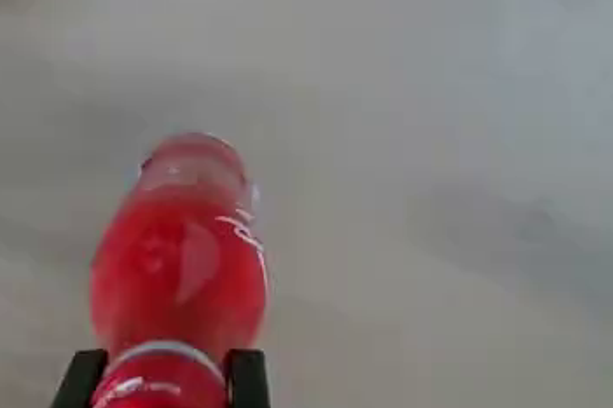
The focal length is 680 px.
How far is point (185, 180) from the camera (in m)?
0.206
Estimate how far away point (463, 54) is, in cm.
46.0
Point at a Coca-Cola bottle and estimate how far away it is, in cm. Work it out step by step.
Position in the image: (179, 288)
Endpoints: (95, 330), (257, 334)
Size in pixels = √((257 - 95)² + (334 - 330)²) = 162 px
Real size ≈ 4.1 cm
Distance = focal length · real size / size in pixels = 680 · 4.1 / 162 = 17.2 cm
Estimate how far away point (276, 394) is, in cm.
51.9
